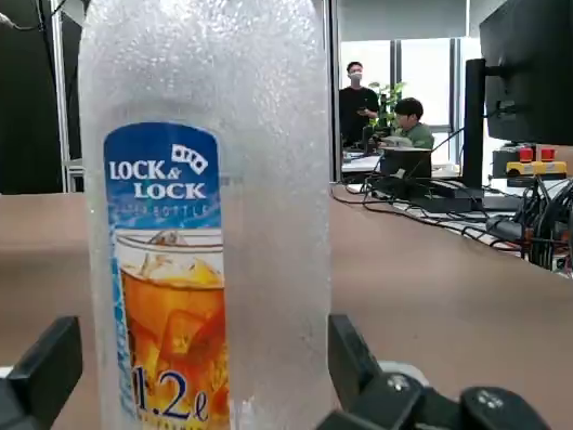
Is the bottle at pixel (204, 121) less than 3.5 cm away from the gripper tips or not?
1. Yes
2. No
2. No
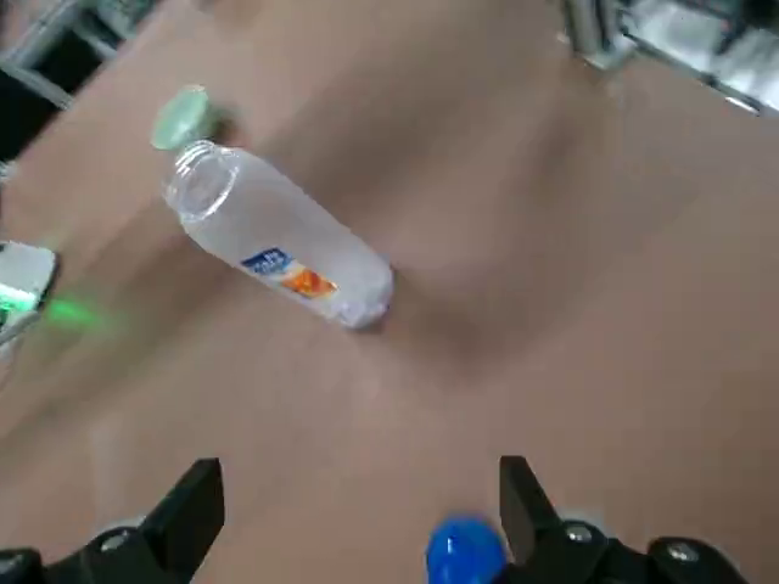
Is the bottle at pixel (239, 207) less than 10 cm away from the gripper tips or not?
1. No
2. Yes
1. No
